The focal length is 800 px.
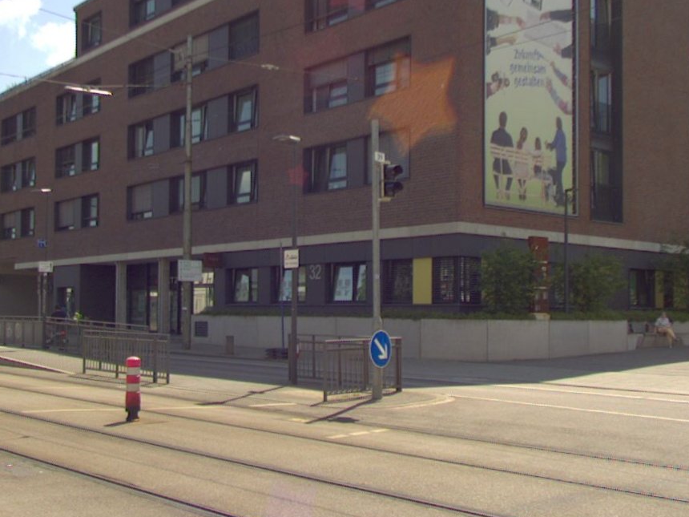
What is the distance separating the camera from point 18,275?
54.0 metres

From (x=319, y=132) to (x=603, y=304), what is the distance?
436 inches

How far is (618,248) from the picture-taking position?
3044 cm

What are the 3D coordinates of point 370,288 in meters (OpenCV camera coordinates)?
(0.82, 0.96, 27.10)

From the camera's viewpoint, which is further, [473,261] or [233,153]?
[233,153]

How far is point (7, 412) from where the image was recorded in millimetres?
10955

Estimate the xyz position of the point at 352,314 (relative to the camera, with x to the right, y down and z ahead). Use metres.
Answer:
(0.23, 1.88, 27.46)

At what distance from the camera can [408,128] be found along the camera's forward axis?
86.6 feet

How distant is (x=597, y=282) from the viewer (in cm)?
2591

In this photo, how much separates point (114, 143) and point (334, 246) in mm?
16020

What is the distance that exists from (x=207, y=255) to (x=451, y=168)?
1193cm

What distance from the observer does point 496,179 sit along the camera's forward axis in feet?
85.6

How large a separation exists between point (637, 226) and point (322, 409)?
22.8m

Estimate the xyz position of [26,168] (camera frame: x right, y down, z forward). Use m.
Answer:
(-19.27, -5.32, 46.80)

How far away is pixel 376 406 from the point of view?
493 inches

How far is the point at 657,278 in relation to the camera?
3230cm

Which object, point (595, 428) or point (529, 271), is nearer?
point (595, 428)

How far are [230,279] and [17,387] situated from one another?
58.4 feet

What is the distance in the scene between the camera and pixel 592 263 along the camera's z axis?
26.1m

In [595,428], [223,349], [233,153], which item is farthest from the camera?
[233,153]

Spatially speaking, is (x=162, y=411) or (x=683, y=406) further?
(x=683, y=406)

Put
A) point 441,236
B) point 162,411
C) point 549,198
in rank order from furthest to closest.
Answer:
point 549,198 → point 441,236 → point 162,411

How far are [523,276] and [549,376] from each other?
4.68m
